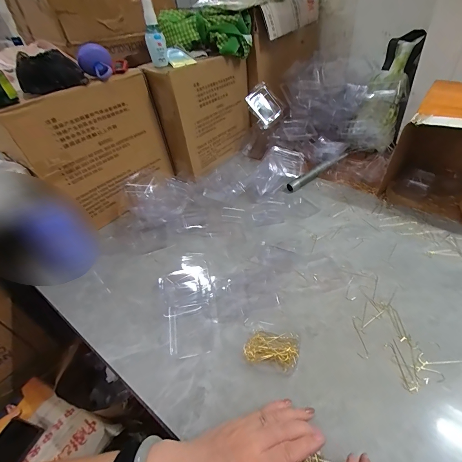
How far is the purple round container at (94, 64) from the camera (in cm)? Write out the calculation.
Endpoints: (95, 43), (95, 77)
Actual size ~ 6.6 cm
Size in pixels = 77 - 43 = 34 px
Focal length ~ 270 px
Depth = focal length * actual size / size in pixels = 270 * 6.6 / 34 = 52.4 cm
